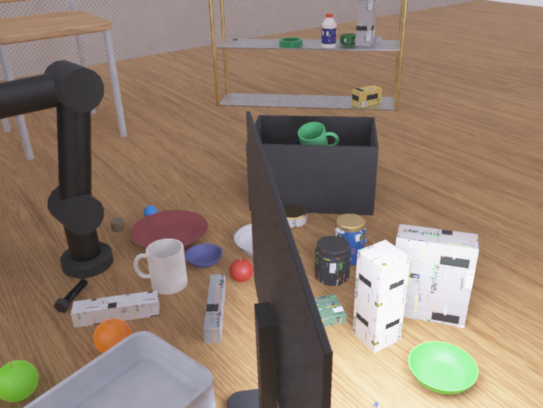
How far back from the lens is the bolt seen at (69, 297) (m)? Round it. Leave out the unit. 1.3
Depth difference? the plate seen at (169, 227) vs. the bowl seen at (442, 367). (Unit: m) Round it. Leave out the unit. 0.5
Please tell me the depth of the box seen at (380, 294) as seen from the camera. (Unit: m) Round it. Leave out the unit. 1.0
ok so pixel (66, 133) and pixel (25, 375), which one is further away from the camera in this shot pixel (66, 133)
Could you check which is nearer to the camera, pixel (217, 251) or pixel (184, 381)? pixel (184, 381)
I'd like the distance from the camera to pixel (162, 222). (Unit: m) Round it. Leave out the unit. 1.6
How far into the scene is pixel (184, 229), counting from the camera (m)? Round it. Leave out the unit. 1.6
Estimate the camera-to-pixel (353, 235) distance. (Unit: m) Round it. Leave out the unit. 1.3
